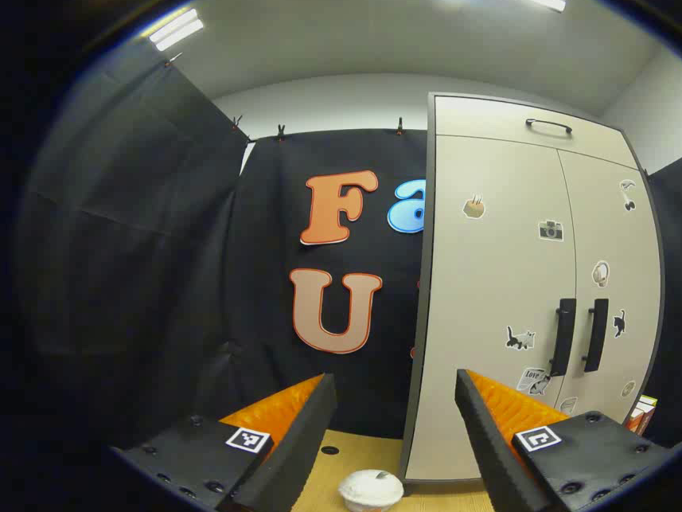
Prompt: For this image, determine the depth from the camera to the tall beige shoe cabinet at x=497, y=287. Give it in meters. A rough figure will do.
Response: 0.34 meters

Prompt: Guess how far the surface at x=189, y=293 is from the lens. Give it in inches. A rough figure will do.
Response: 30 inches

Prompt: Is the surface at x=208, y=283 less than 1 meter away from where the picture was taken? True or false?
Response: True

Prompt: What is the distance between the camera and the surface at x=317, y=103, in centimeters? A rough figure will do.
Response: 169 centimeters

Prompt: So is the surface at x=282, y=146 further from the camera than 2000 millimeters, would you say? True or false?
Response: False

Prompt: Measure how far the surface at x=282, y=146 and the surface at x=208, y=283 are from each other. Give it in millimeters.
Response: 757 millimeters

